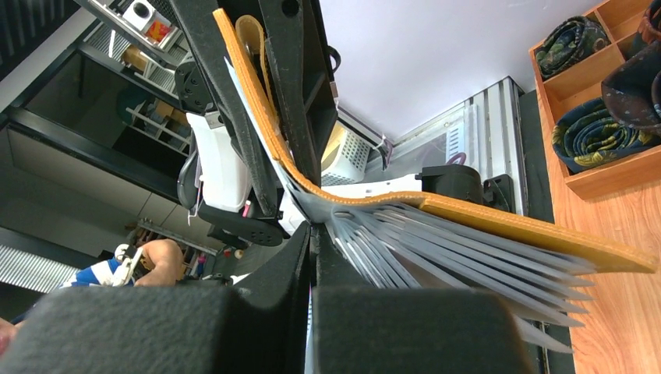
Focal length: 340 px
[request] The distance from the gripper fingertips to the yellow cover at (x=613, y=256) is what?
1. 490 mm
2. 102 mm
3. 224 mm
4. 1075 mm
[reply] 2
